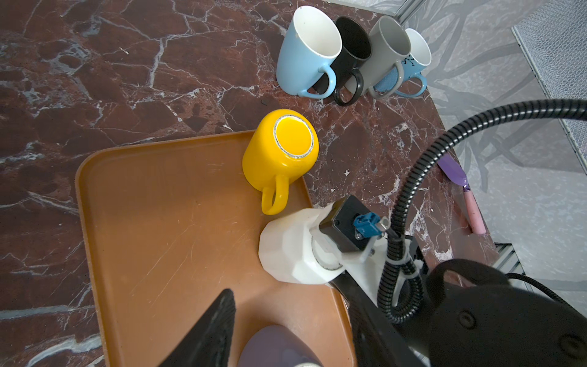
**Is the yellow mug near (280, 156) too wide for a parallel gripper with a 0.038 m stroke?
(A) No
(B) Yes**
B

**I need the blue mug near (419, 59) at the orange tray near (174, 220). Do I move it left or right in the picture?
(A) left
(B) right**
A

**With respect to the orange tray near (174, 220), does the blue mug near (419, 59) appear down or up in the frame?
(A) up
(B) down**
A

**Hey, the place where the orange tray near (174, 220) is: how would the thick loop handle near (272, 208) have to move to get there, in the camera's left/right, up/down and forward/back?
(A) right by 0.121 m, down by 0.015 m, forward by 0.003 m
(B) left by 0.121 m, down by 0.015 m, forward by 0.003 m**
B

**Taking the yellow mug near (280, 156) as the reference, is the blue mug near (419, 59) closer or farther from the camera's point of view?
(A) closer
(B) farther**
B

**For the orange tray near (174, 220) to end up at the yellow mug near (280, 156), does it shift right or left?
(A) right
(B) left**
A

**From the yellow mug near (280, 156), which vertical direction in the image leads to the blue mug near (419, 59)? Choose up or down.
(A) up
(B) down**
A

